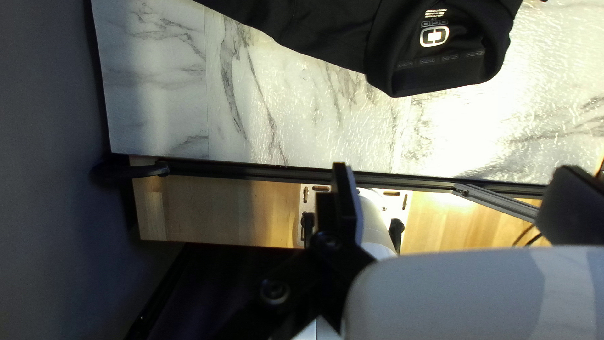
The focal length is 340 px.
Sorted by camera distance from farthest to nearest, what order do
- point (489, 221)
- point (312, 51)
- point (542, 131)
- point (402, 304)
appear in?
1. point (489, 221)
2. point (542, 131)
3. point (312, 51)
4. point (402, 304)

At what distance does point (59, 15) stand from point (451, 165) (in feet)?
1.940

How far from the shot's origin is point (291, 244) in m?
0.616

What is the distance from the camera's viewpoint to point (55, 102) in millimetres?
443

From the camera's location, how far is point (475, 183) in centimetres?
55.4

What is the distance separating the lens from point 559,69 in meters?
0.485

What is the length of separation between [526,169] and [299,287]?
0.576 m

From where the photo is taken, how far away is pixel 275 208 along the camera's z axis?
1.932 ft

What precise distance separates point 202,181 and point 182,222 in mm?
92

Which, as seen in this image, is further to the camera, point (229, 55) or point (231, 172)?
point (231, 172)

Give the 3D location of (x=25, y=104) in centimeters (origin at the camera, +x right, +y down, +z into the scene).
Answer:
(-32.6, -8.7, 39.7)

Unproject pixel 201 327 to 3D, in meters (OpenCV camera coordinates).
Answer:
(-0.220, 0.320, 0.731)

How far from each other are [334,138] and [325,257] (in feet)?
1.471

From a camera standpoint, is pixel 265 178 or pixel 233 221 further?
pixel 233 221

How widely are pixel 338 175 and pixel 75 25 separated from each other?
51.0 cm

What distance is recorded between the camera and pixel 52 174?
1.475 ft

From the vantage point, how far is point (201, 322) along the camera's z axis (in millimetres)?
740

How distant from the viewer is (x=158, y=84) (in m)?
0.508

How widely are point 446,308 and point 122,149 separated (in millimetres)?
582

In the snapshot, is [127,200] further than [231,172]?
Yes

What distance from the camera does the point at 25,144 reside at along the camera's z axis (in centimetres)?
40.3

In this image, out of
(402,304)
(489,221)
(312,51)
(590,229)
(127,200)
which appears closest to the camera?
(402,304)

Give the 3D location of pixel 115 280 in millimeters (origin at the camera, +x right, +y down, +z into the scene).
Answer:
(-345, 187, 622)
